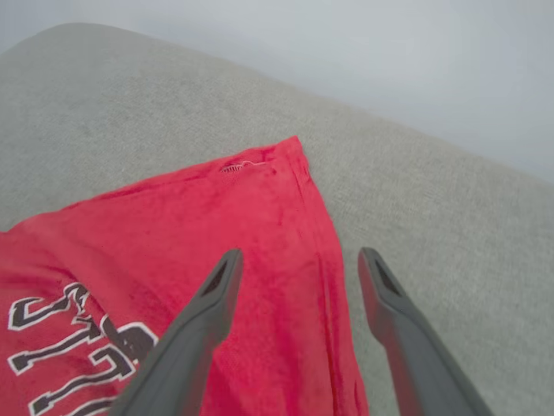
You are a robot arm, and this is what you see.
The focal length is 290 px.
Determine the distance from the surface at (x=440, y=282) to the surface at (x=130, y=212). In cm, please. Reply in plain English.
A straight line from the surface at (x=440, y=282) to the surface at (x=130, y=212) would be 26.7 cm long.
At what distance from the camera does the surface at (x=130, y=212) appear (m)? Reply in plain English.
From the viewpoint of this photo, the surface at (x=130, y=212) is 0.260 m away.
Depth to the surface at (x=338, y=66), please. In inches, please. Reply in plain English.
Relative to the camera, the surface at (x=338, y=66) sits at a depth of 16.8 in.
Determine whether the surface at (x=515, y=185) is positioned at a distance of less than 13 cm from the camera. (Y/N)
N
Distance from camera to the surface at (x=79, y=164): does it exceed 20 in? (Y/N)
N
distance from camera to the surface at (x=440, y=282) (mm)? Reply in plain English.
The depth of the surface at (x=440, y=282) is 213 mm.
